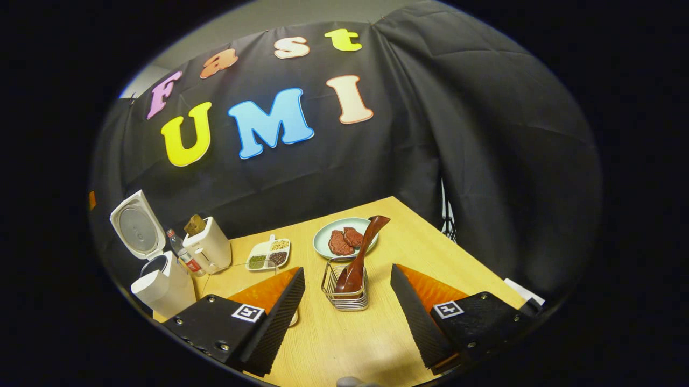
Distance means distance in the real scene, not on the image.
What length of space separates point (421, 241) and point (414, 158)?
50.2cm

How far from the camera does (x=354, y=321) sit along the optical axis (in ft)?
0.842

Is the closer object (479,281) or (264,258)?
(479,281)

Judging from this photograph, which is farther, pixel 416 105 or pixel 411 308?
pixel 416 105

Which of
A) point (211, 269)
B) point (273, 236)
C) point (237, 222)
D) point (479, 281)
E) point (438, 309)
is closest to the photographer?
point (438, 309)

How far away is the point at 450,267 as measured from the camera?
12.66 inches

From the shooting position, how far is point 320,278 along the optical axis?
1.287 ft

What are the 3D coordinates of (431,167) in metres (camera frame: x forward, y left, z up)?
(0.761, -0.409, 0.160)

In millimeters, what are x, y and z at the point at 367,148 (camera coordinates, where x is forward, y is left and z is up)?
(771, -99, 253)

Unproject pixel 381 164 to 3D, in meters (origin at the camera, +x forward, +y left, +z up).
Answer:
(0.798, -0.167, 0.176)

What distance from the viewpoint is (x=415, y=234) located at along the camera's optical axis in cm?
47.7

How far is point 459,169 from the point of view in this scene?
1.989 ft

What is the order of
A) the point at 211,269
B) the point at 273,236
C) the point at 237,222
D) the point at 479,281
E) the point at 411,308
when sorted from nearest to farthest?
the point at 411,308
the point at 479,281
the point at 211,269
the point at 273,236
the point at 237,222

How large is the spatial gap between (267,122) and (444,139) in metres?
0.777

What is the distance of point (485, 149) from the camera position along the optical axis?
0.493 m

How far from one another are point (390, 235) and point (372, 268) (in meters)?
0.146

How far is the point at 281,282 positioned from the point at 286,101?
80.3 cm

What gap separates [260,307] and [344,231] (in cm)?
47.8

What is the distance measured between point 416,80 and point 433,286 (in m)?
0.933

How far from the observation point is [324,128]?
72.2 cm

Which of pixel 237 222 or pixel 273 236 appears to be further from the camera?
pixel 237 222

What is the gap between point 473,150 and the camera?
0.537 metres

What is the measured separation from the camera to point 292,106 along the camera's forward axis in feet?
2.156
